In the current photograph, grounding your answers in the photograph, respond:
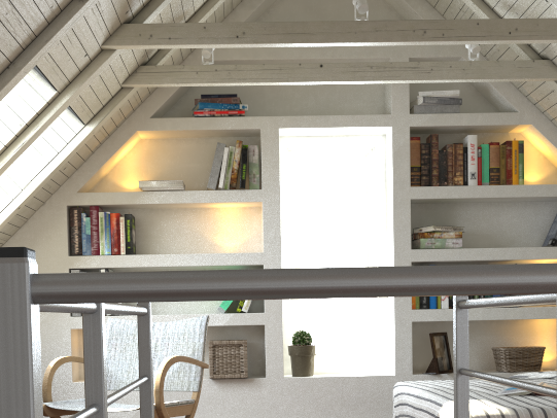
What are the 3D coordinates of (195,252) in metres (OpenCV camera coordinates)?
(-0.46, 0.24, 5.05)

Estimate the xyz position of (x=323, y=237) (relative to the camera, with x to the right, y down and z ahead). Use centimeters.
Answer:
(26, 17, 525)

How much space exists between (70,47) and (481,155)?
239 centimetres

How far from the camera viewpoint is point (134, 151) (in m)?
5.11

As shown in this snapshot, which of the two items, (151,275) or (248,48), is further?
(248,48)

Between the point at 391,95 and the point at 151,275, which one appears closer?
the point at 151,275

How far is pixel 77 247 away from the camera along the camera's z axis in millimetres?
4852

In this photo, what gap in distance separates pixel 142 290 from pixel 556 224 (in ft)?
15.2

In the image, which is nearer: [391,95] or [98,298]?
[98,298]

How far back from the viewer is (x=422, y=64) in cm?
446

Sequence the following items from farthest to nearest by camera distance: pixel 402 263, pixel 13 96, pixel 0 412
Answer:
pixel 402 263
pixel 13 96
pixel 0 412

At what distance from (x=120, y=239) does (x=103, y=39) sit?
4.52ft

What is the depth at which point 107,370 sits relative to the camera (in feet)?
12.9

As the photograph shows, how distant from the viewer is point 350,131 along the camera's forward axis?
5059 mm

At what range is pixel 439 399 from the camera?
134 inches

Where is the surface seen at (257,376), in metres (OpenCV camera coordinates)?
(-0.11, 0.92, 4.94)

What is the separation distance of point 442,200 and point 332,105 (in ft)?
2.64

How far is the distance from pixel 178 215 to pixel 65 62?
5.22 feet

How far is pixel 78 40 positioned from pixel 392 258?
2.11 metres

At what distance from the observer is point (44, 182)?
4.42 metres

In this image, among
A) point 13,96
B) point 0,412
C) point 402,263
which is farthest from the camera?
point 402,263

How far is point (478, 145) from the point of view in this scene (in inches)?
204

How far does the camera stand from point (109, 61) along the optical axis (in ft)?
12.7
